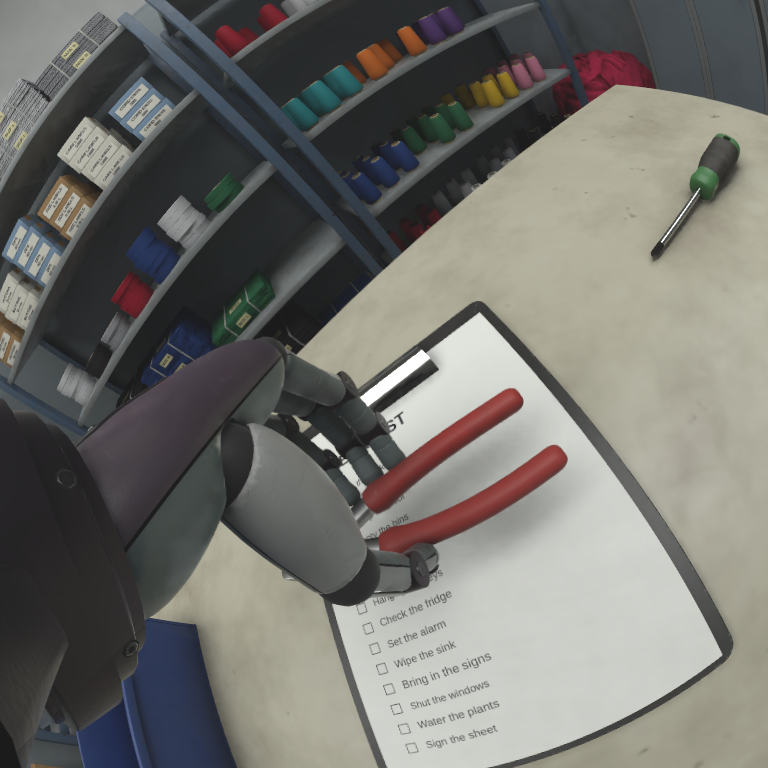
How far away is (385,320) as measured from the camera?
0.357 metres

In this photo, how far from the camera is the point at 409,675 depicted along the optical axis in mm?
170

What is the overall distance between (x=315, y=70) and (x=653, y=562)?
1768 millimetres

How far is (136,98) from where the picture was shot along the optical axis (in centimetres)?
63.6

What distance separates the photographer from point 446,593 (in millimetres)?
190

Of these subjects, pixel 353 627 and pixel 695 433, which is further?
pixel 353 627

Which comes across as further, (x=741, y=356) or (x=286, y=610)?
(x=286, y=610)

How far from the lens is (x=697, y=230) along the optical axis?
0.194 meters

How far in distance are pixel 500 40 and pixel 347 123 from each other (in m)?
1.000

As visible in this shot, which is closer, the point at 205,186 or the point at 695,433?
the point at 695,433

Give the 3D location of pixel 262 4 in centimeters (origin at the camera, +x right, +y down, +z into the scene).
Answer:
(-49.7, -155.3, 78.9)

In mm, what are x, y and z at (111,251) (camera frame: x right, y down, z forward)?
(-1188, -578, 1157)

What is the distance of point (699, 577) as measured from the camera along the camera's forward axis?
0.112 m

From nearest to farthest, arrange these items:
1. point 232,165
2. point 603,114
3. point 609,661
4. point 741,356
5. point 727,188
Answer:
point 609,661
point 741,356
point 727,188
point 603,114
point 232,165

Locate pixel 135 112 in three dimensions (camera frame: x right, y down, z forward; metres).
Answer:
(-0.753, -0.823, 0.663)

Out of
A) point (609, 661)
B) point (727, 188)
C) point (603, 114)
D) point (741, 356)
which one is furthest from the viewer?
point (603, 114)

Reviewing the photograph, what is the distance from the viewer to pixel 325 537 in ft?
0.280

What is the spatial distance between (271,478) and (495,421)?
0.426ft

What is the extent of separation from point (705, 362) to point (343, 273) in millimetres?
1720

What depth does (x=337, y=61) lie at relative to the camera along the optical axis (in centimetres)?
108.4

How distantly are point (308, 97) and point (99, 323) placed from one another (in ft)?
4.416

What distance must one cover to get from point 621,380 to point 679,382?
0.040m

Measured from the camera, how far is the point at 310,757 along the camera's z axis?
0.530 ft
